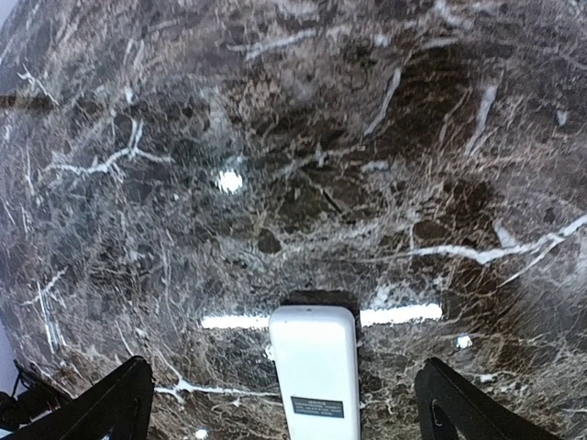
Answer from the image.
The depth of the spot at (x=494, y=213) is 5.7 in.
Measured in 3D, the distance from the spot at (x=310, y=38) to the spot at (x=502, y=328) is 8.2 in.
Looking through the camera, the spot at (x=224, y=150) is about 7.8 in away.
